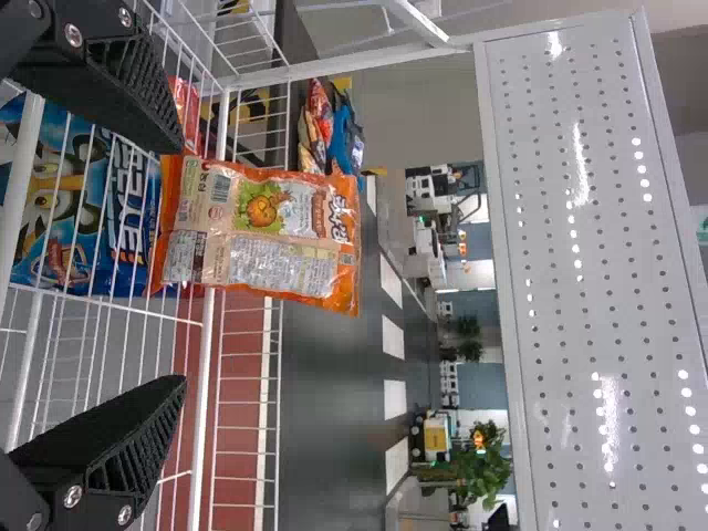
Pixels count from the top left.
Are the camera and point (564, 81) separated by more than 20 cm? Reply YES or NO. YES
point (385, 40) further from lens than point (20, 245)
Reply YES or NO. YES
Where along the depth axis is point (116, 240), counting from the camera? 48.0 cm
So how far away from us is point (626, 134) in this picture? 45.9 cm
